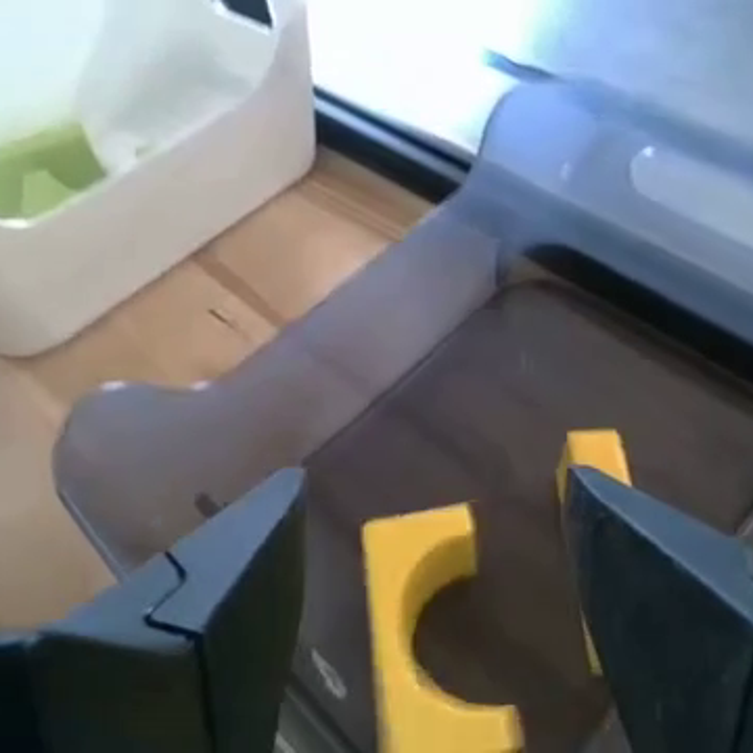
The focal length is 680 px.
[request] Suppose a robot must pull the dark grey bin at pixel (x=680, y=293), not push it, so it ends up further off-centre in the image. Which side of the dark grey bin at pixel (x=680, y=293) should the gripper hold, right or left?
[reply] right
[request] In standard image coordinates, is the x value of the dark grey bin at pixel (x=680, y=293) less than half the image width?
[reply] no
